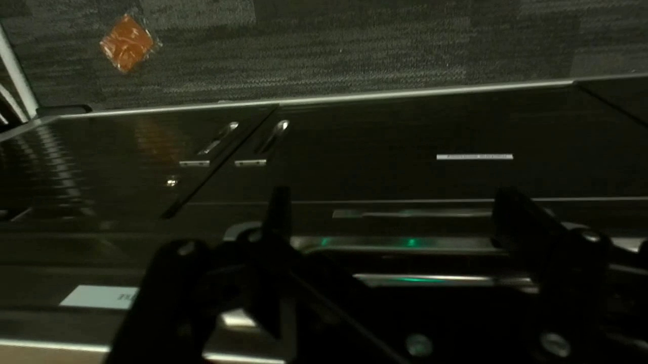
**Question:** For this photo, is point [256, 86] or point [510, 136] closer to the camera?
**Answer:** Point [510, 136]

**Question:** Less than 25 in between the lens and point [314, 72]?
**Answer:** No

**Question:** Give the range difference of point [183, 18] relative to point [538, 168].
**Answer:** 22 in

**Question:** Looking at this photo, what's the depth of point [479, 183]?
**Answer:** 17 in

**Question:** Say the depth of point [631, 27].
**Answer:** 32 in

**Question:** In three-dimensional space, how far apart are point [256, 86] and point [538, 168]?
**Answer:** 32 in

**Question:** what is distance between point [479, 183] and point [183, 18]
**Answer:** 37 in

